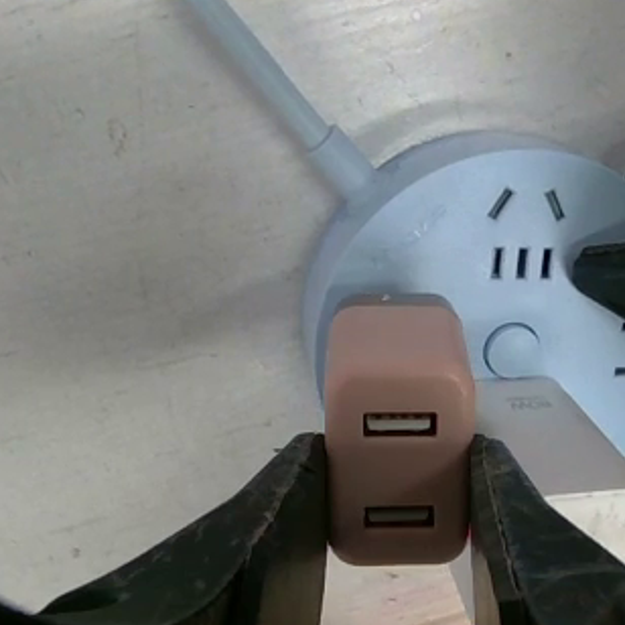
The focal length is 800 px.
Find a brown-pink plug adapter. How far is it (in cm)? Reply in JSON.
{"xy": [398, 380], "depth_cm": 13.2}
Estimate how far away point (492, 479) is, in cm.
11.9
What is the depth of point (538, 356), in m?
0.203
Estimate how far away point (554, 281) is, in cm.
19.7
